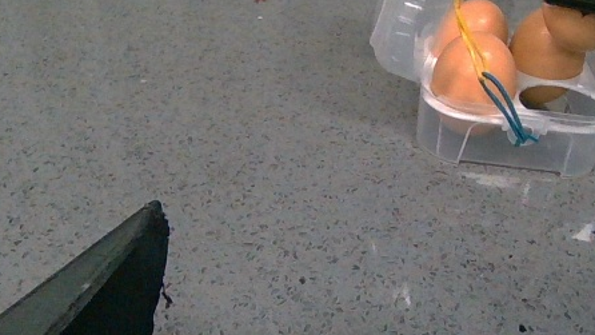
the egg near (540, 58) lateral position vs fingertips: 10.3cm right.
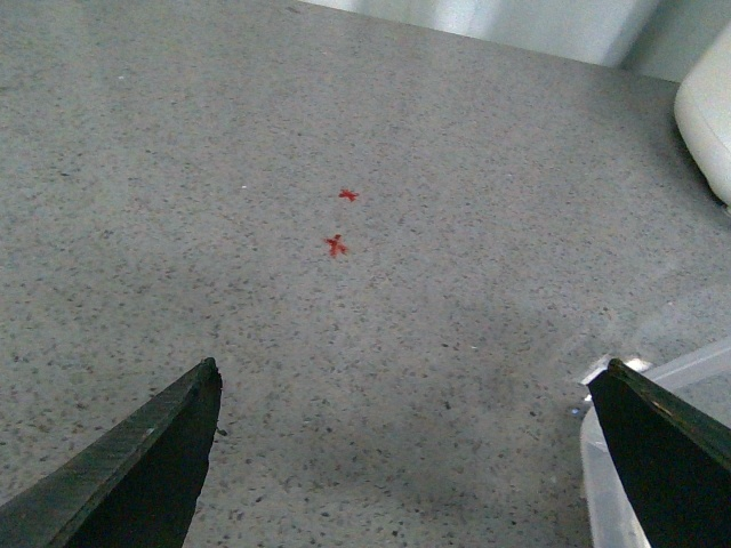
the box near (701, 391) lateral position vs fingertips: 17.8cm right.
